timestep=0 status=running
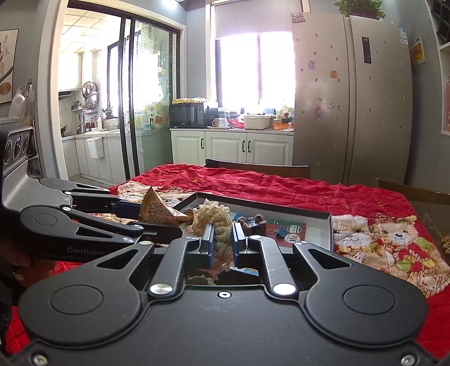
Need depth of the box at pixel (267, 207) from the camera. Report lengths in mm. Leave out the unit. 438
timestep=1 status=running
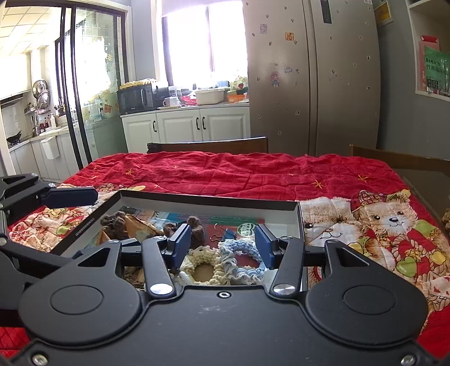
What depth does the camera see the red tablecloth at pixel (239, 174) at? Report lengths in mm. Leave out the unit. 451
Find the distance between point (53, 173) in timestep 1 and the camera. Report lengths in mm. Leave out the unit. 2391
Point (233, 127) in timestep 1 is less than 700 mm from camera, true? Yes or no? No
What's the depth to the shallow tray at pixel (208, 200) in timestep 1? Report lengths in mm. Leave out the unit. 322
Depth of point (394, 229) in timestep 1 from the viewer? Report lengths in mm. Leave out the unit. 238
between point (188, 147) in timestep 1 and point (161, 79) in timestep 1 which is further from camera point (161, 79) in timestep 1
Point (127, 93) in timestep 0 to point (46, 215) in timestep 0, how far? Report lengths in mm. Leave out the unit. 1991
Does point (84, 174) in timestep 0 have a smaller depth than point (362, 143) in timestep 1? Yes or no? No
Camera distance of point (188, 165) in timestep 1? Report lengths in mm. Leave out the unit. 531
